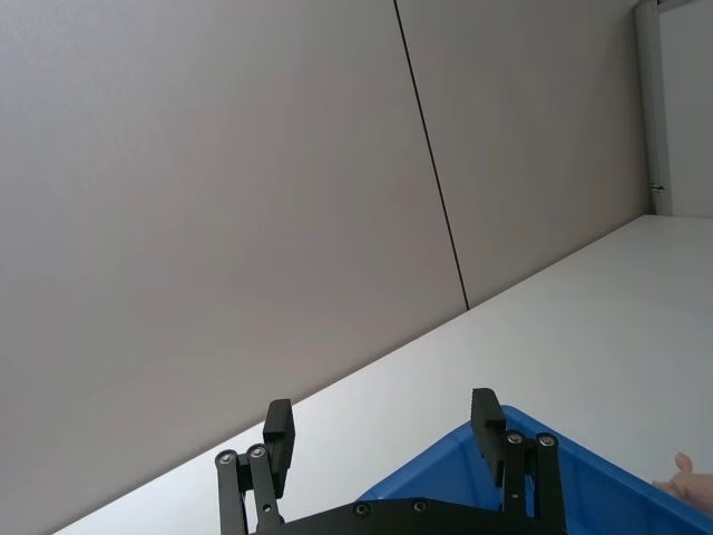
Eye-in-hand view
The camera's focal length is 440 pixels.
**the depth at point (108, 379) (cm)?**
43.6 centimetres

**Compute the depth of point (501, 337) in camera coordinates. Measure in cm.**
54.9 centimetres

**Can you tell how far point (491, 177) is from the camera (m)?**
0.628 metres

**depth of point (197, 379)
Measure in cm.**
47.9 centimetres

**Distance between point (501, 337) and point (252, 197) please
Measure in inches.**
13.6 inches

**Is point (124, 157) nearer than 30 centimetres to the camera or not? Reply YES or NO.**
NO

